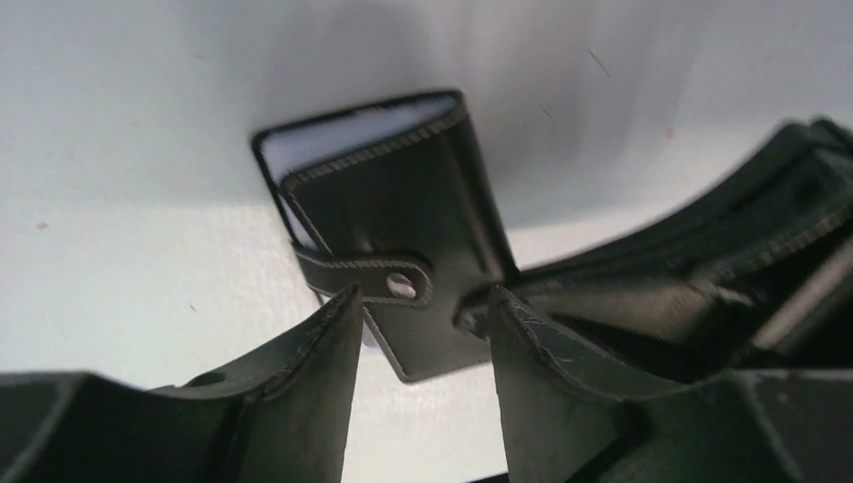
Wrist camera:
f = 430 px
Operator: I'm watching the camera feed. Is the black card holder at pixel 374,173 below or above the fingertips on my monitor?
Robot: above
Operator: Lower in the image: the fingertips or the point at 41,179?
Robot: the fingertips
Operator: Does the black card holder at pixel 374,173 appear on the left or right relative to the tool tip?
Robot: left
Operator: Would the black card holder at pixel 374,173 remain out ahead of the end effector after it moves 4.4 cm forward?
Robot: no
